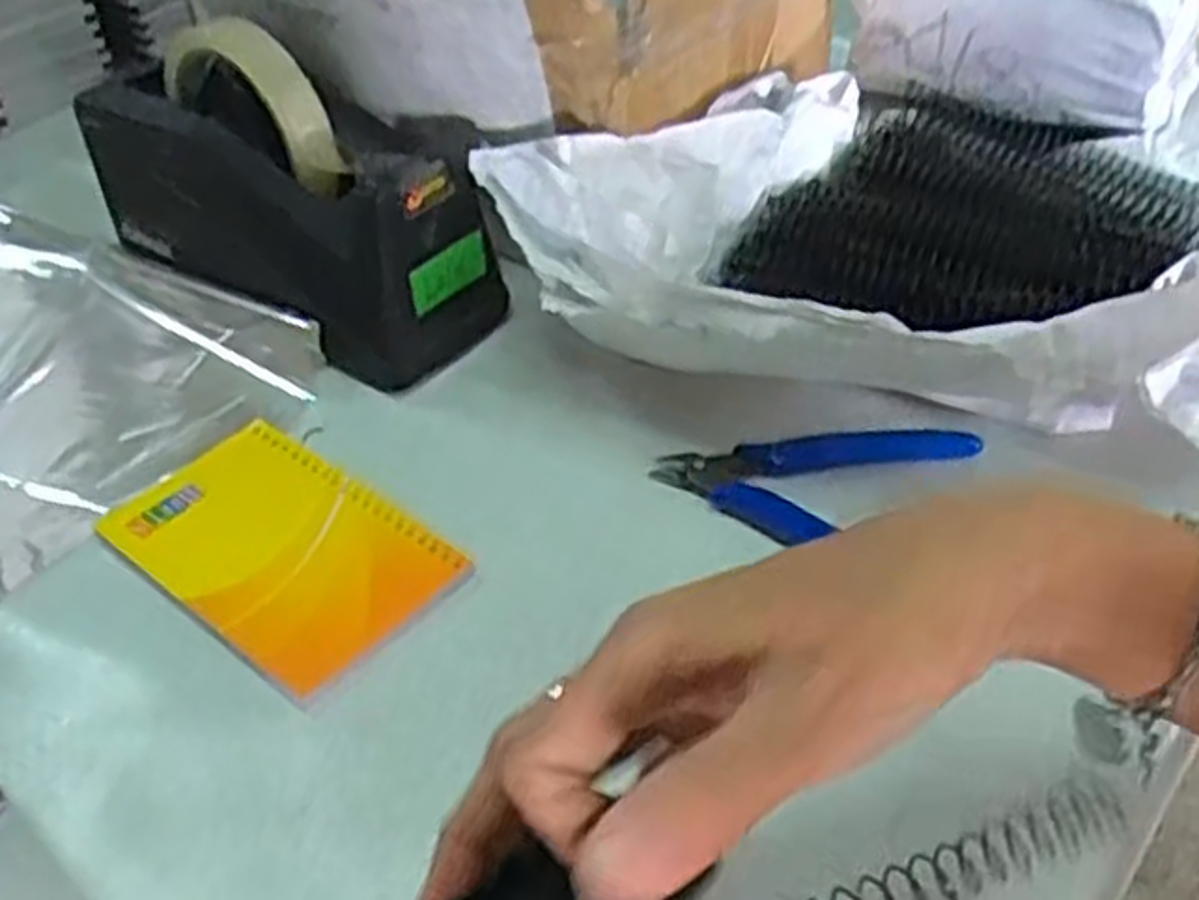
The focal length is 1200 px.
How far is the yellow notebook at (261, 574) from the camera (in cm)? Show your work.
Opposite edges: (95, 529), (471, 567)
True span: about 14.1 cm
Apparent span = sqrt((471 - 95)^2 + (567 - 529)^2) = 378 px
Distance = focal length * true span / apparent span = 1200 * 14.1 / 378 = 44.8 cm
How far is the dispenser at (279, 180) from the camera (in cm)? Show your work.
Opposite edges: (85, 90), (500, 325)
True span: about 22.0 cm
Apparent span = sqrt((500 - 85)^2 + (325 - 90)^2) = 477 px
Distance = focal length * true span / apparent span = 1200 * 22.0 / 477 = 55.3 cm
